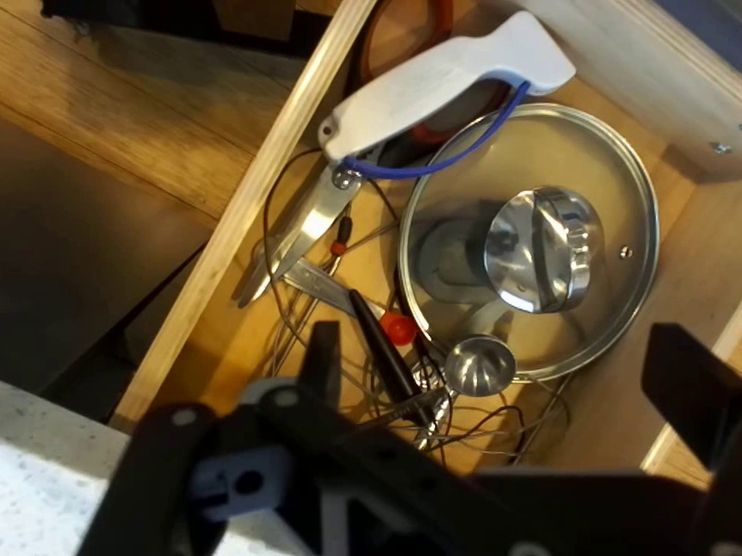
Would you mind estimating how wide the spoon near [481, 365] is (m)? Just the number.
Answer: 0.043
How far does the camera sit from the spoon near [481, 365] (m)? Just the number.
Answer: 0.333
